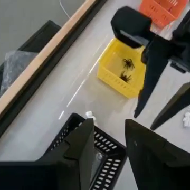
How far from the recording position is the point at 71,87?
0.34 metres

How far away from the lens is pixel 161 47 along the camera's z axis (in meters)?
0.18

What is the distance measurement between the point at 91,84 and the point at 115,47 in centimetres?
11.8

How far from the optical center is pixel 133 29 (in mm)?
185

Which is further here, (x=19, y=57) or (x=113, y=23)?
(x=19, y=57)

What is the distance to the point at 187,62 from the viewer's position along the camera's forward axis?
0.592ft

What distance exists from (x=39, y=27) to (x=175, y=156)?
148.4cm

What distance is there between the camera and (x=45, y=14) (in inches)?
56.02

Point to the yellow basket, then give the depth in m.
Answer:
(121, 71), 0.389 m

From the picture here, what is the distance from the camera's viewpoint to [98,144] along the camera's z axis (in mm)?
303

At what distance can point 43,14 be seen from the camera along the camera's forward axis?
141.2 centimetres

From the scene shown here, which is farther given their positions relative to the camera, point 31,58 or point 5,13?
point 5,13

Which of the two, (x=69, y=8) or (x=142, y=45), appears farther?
(x=69, y=8)

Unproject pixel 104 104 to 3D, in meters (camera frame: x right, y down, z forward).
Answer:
(0.020, 0.019, 0.353)

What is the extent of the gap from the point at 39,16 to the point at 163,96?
4.374 feet

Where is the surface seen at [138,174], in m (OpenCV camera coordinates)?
(0.021, 0.038, 0.082)

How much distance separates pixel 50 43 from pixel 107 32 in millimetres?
145

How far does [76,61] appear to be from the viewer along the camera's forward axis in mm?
370
